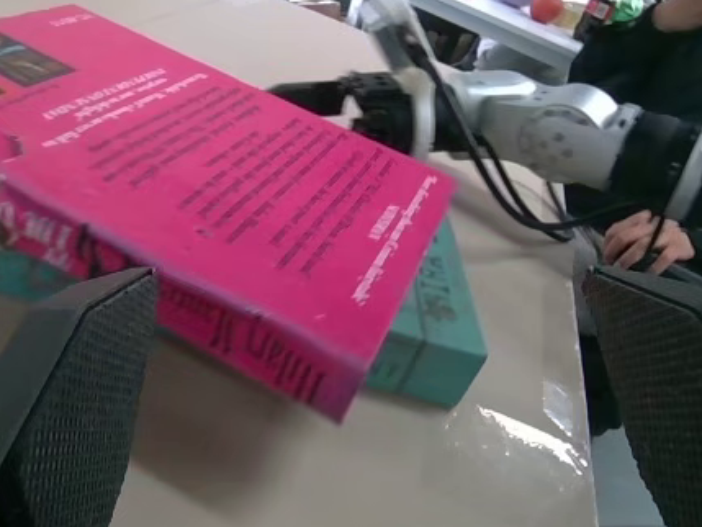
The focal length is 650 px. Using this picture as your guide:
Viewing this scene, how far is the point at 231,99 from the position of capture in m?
0.29

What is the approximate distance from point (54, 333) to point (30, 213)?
136mm

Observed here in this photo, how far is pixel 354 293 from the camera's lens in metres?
0.20

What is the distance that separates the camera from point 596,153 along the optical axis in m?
0.39

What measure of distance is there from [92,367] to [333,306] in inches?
4.82

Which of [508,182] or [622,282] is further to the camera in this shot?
[508,182]

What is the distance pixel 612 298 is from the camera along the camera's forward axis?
9.6 centimetres

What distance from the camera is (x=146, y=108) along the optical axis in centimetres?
25.7

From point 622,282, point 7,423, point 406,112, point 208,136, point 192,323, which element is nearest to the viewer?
point 7,423

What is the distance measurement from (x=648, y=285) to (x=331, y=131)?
0.23 metres

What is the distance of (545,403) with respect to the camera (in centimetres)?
29.5

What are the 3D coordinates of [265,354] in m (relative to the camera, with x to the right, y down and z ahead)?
(-0.024, 0.026, 0.184)

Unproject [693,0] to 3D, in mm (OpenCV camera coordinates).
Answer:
(492, -380, 942)

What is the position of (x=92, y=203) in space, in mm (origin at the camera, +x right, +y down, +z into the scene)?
(-80, -19, 195)

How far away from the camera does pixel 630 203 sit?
40.4 centimetres

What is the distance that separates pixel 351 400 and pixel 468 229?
245 mm

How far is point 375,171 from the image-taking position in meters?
0.28

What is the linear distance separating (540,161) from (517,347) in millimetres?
144

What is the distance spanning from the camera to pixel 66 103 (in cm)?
23.7

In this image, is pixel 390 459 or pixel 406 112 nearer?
pixel 390 459

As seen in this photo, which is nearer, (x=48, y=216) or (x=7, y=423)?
(x=7, y=423)

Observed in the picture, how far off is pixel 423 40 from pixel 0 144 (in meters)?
0.26

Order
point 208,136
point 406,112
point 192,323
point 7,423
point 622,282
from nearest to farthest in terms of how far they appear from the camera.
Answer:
1. point 7,423
2. point 622,282
3. point 192,323
4. point 208,136
5. point 406,112
